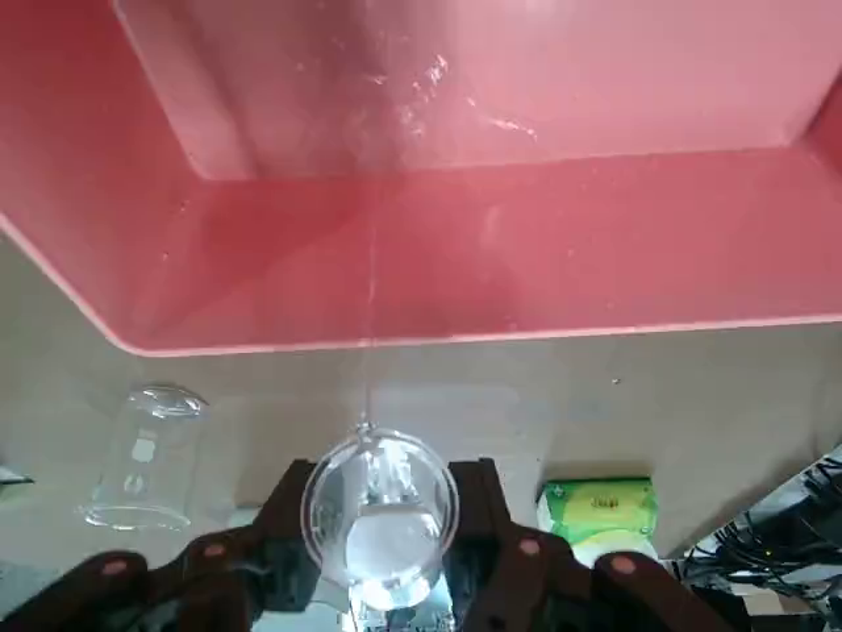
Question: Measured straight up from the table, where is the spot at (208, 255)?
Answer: 5.2 centimetres

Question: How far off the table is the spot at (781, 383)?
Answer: 0.0 centimetres

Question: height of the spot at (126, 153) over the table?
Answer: 4.0 centimetres

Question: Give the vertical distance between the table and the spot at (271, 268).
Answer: 6.1 centimetres

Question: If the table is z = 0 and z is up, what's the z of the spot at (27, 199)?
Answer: 9.2 centimetres

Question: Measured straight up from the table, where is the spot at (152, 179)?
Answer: 3.4 centimetres

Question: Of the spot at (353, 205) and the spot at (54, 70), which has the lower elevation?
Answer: the spot at (353, 205)

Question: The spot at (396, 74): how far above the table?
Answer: 0.0 centimetres

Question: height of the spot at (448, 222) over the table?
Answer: 3.9 centimetres

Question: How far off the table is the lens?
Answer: 21.5 centimetres

